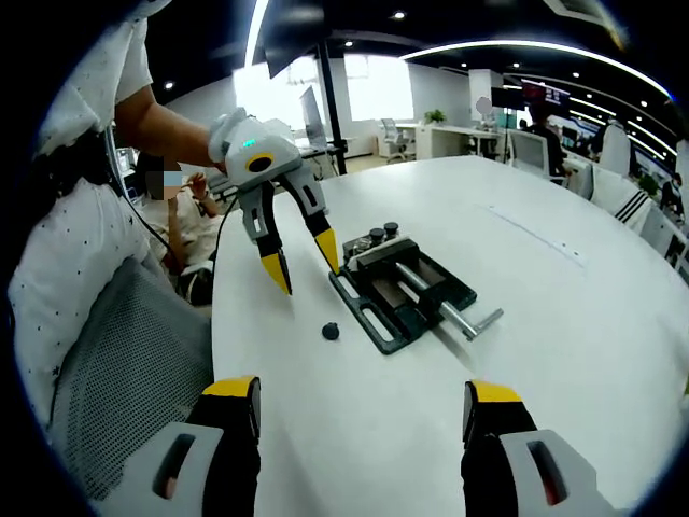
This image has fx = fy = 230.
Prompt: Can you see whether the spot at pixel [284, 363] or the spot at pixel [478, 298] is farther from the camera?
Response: the spot at pixel [478, 298]

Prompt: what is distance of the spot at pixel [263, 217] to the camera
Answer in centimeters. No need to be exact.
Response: about 23 centimetres

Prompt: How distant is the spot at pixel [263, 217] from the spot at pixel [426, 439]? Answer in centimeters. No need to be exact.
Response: about 27 centimetres

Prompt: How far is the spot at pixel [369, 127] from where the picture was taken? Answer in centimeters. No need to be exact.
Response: about 395 centimetres

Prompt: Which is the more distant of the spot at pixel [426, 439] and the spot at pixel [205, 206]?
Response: the spot at pixel [205, 206]

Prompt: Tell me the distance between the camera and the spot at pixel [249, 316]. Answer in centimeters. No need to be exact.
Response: about 28 centimetres

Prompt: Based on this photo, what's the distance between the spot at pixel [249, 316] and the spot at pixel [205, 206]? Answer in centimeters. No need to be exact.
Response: about 93 centimetres

